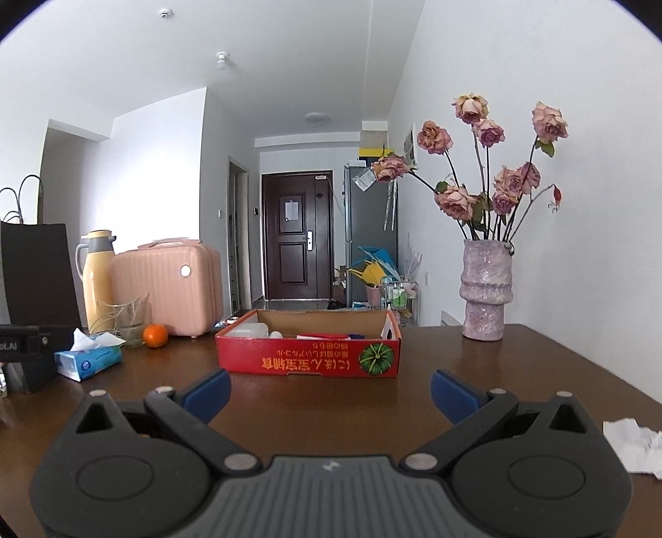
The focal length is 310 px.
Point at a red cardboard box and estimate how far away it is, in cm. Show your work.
Position in the image: (375, 355)
Endpoints: (216, 343), (400, 344)
Span in the image = sqrt((400 - 216)^2 + (344 - 343)^2) = 184 px
Real span ≈ 32.2 cm
Depth = focal length * real span / span in the image = 310 * 32.2 / 184 = 54.2 cm
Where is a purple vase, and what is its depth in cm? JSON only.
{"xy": [486, 290], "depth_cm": 64.4}
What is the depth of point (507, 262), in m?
0.626
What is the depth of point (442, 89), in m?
1.318
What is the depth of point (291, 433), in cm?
35.7
